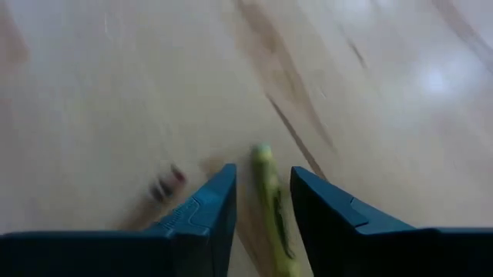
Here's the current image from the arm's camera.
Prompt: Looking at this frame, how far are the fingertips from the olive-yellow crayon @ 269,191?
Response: 14 millimeters.

